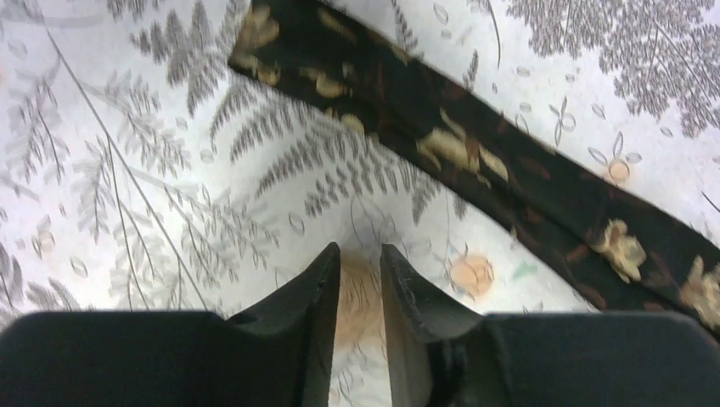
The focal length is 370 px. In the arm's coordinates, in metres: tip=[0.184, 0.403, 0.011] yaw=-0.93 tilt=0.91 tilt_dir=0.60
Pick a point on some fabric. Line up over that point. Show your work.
Fabric: at (626, 253)
Going straight down, the gripper lands at: (361, 251)
Error right in the picture ~ 0.107 m
Error up in the picture ~ -0.002 m
Picture right, in the arm's axes = (cos(yaw), sin(yaw)) = (cos(-0.93), sin(-0.93)) = (0.598, -0.802)
Picture up, in the arm's axes = (-sin(yaw), cos(yaw)) = (0.802, 0.598)
Move = error right * picture right + error up * picture up = 0.107 * (0.598, -0.802) + (-0.002) * (0.802, 0.598) = (0.062, -0.087) m
Goal = tip + move = (0.184, 0.403) + (0.062, -0.087) = (0.246, 0.316) m
Distance to move = sqrt(0.062**2 + (-0.087)**2) = 0.107 m
Lined up already (within 0.02 m)? 0.107 >= 0.02, so no
